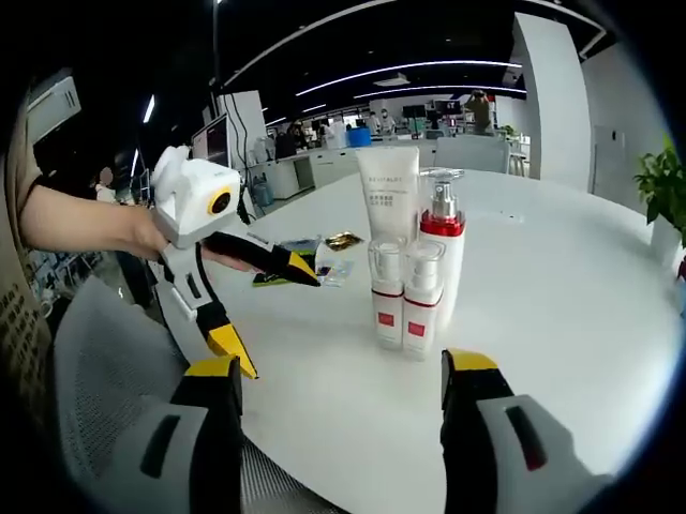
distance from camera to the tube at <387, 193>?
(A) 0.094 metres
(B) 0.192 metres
(B)

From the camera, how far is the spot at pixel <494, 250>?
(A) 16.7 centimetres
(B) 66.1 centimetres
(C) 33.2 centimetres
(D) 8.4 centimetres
(C)

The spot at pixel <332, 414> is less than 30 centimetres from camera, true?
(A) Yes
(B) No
(A)

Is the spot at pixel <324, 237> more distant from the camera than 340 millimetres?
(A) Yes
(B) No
(A)

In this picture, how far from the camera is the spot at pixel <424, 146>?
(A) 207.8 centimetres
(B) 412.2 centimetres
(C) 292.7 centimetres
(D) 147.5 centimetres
(A)

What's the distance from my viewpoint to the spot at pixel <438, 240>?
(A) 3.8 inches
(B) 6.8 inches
(B)

